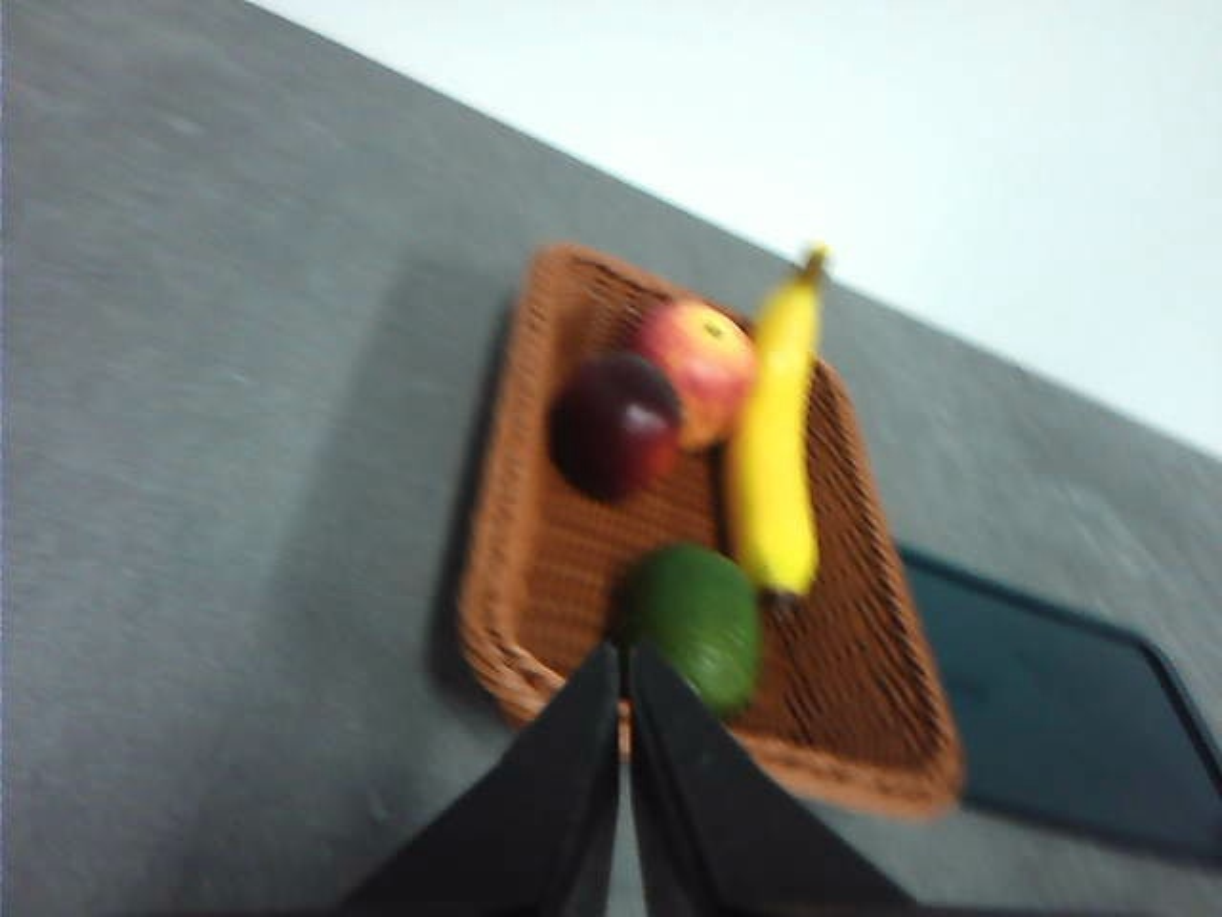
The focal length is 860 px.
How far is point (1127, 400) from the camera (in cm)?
88.9
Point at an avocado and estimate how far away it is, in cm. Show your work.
Location: (684, 597)
Opposite edges: (630, 571), (759, 662)
Apparent size = sqrt((759 - 630)^2 + (662 - 571)^2) = 158 px
Real size: about 6.1 cm
Distance = focal length * real size / apparent size = 860 * 6.1 / 158 = 33.2 cm
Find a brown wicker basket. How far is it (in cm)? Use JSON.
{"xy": [846, 721], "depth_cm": 35.6}
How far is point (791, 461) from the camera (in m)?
0.431
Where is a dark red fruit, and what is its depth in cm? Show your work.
Location: (617, 415)
Opposite edges: (556, 463), (671, 387)
Apparent size = sqrt((671 - 556)^2 + (463 - 387)^2) = 138 px
Real size: about 6.3 cm
Distance = focal length * real size / apparent size = 860 * 6.3 / 138 = 39.3 cm
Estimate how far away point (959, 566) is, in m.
0.536
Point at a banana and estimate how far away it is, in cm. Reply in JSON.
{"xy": [770, 511], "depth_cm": 40.3}
